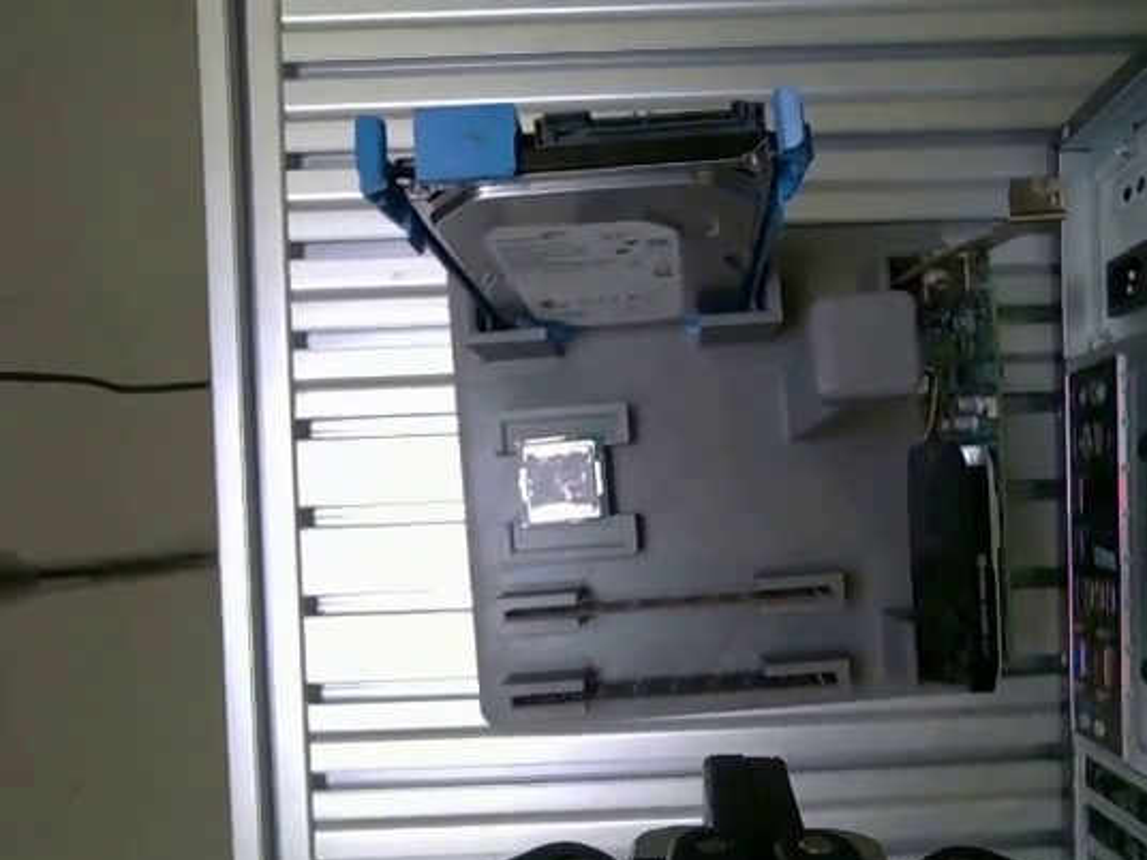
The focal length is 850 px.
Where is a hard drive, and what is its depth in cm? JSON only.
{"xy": [638, 219], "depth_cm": 24.8}
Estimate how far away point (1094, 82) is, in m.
0.372
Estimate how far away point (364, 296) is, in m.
0.374
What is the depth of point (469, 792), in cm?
37.9
